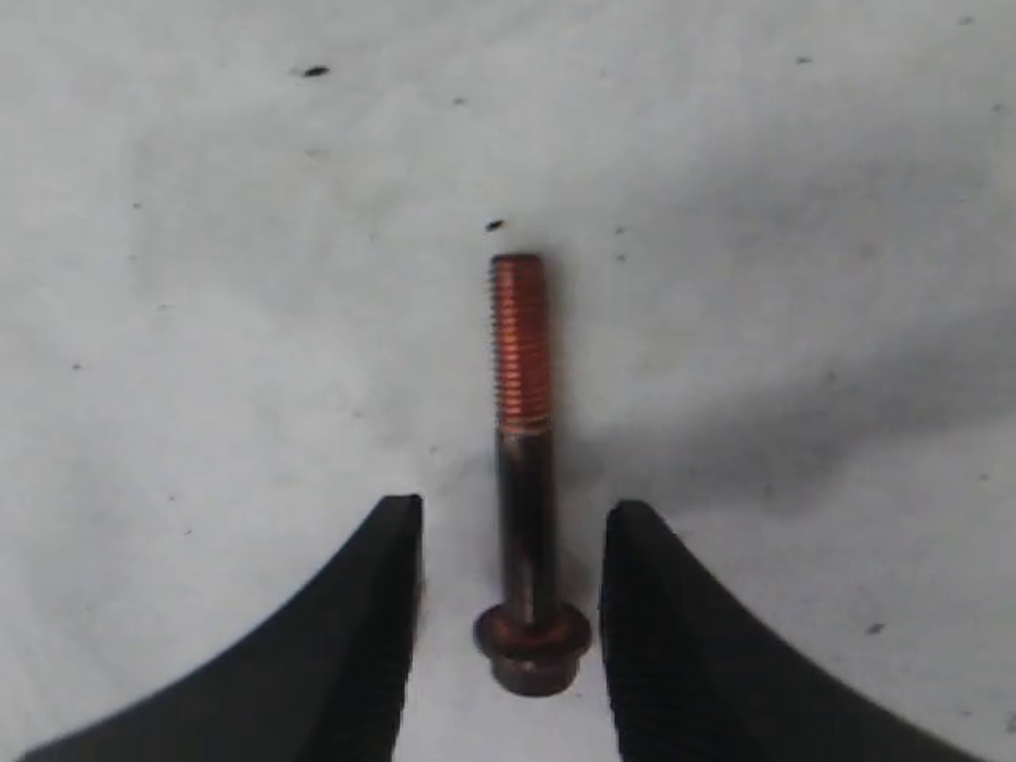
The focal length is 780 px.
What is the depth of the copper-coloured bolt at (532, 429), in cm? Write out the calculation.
Physical size: about 7.5 cm
Edge pixels: (532, 254), (532, 696)
Size in pixels = 696 - 254 = 442 px
Distance from the camera = focal length * physical size / size in pixels = 780 * 7.5 / 442 = 13.2 cm
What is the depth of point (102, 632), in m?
0.164
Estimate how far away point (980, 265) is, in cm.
12.7
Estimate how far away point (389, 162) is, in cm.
13.6
